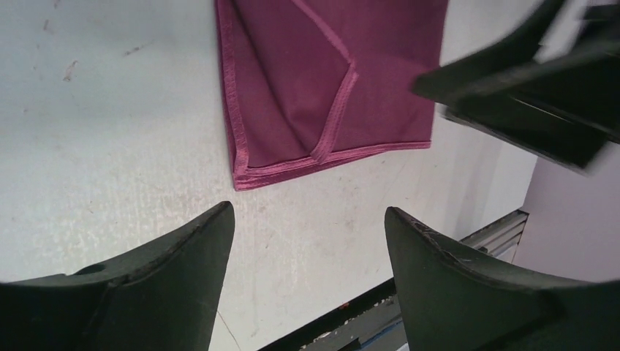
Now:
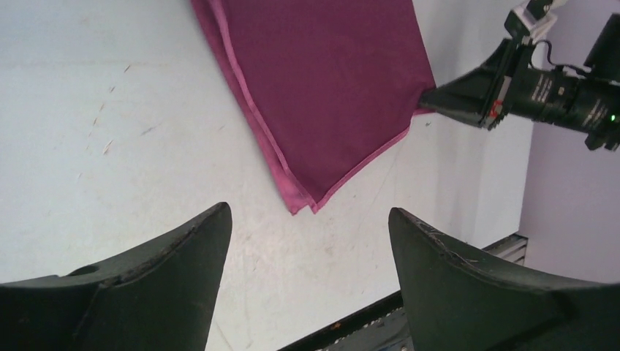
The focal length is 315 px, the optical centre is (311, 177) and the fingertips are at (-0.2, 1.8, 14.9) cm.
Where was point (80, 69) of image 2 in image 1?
out of view
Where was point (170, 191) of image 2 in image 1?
[165, 143]
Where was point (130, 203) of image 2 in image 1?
[106, 158]
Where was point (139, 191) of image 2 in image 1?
[119, 140]
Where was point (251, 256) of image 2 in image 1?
[264, 231]
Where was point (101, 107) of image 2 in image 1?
[55, 4]
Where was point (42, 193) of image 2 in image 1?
out of view
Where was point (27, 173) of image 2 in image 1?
out of view
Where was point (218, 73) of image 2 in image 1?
out of view
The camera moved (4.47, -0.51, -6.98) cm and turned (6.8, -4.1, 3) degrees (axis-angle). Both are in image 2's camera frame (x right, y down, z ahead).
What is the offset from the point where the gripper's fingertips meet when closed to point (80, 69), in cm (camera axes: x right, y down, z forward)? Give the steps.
In image 1: out of view, so can't triangulate
Depth by eye: about 21.8 cm
Right of the camera: about -16.2 cm
Down from the camera: about -7.5 cm
From the fingertips = (right, down, depth) - fingertips = (-16.2, -7.5, 21.8) - (-0.2, 1.8, 14.9) = (-16.0, -9.3, 6.9) cm
Is that point where the fingertips would close? no
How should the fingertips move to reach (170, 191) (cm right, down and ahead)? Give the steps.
In image 1: (165, 143)
Lens distortion: small
With the camera's turn undone = (165, 143) rotated by (-6.8, 4.1, -3) degrees = (192, 188)
Shift in x = 192 - 170 = 22 px
Pixels from centre = 192 - 311 = -119 px
Depth = (focal length * move right - pixels from centre * move ahead) / shift = (315 * 4.47 - (-119) * (-6.98)) / 22 = (1408.05 - 830.62) / 22 = 577.43 / 22 = 26.2 cm
Right of the camera = (x - centre x) * depth / focal length = (170 - 311) * 26.2 / 315 = -11.7 cm
Down from the camera = (y - centre y) * depth / focal length = (191 - 177) * 26.2 / 315 = 1.2 cm
From the fingertips = (right, down, depth) - fingertips = (-11.7, 1.2, 26.2) - (-0.2, 1.8, 14.9) = (-11.5, -0.6, 11.3) cm
Is that point where the fingertips would close? no
